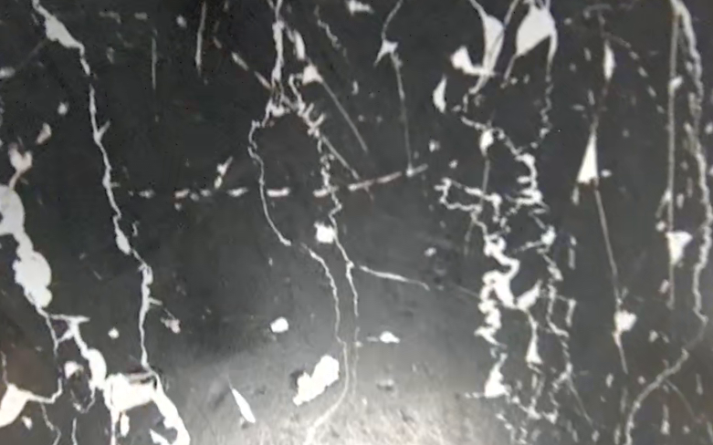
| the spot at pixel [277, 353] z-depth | 15.2 cm |
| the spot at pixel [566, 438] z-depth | 17.4 cm |
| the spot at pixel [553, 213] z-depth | 16.2 cm |
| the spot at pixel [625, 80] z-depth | 16.0 cm |
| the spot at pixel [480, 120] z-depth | 15.4 cm |
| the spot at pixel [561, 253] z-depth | 16.4 cm |
